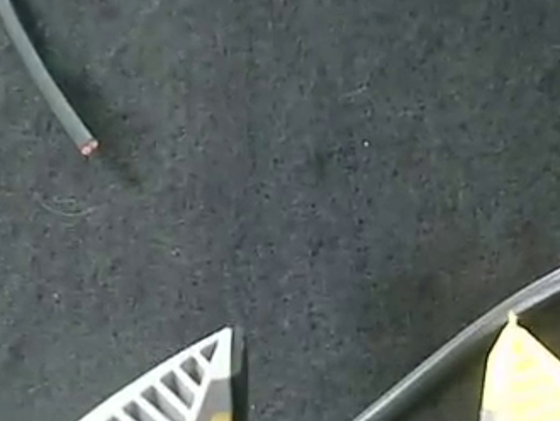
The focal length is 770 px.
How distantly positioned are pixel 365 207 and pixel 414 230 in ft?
0.04

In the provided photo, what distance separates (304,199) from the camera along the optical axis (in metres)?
0.17

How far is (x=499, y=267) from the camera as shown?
0.498 ft

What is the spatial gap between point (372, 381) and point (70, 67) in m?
0.10

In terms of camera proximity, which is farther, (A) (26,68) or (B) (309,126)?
(A) (26,68)

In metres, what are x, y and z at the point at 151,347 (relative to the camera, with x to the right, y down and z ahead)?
(-0.028, 0.030, 0.170)

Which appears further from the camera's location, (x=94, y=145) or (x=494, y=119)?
(x=94, y=145)

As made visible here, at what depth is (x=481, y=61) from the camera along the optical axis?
0.16 m

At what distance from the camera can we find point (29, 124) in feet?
0.63

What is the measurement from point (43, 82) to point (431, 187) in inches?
3.79

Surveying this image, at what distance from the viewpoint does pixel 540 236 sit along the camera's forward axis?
0.15 m

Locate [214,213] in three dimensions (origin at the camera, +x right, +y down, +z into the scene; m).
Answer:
(-0.015, 0.001, 0.172)

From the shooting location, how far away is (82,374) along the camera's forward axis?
0.17 meters

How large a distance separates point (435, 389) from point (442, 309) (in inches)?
0.62

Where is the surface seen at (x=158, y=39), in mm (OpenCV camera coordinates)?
(-29, -41, 185)

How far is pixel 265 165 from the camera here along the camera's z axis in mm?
170

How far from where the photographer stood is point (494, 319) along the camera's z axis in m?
0.15

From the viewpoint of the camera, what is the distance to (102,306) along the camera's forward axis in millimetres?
175

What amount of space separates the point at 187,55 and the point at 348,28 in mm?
38

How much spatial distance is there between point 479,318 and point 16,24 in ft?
0.43

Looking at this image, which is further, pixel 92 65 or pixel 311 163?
pixel 92 65
